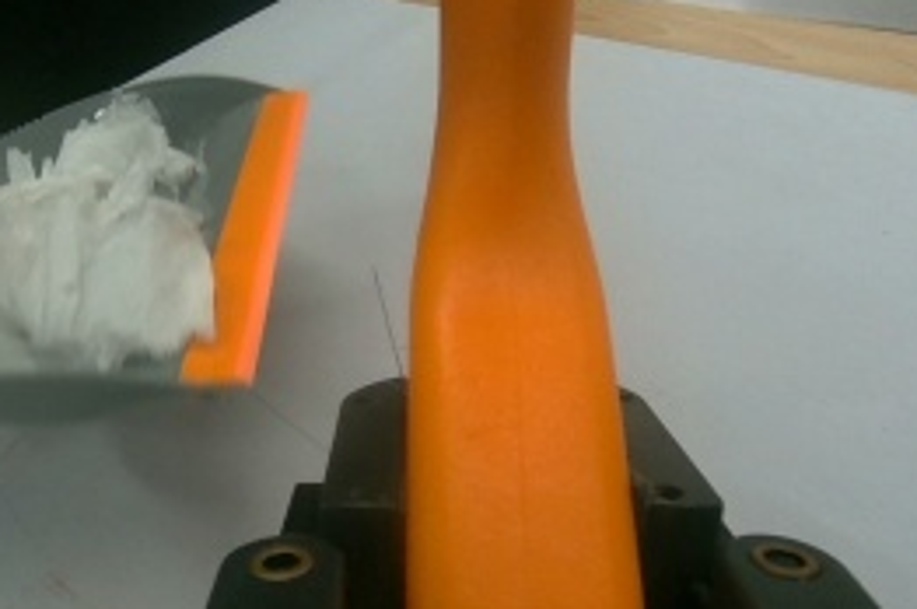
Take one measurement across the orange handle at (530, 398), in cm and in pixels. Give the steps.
True span ~ 2.2 cm
Edge pixels: (411, 398), (614, 398)
Span in the image = 614 - 411 = 203 px
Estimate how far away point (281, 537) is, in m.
0.076
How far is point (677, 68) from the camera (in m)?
0.398
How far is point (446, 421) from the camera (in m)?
0.079
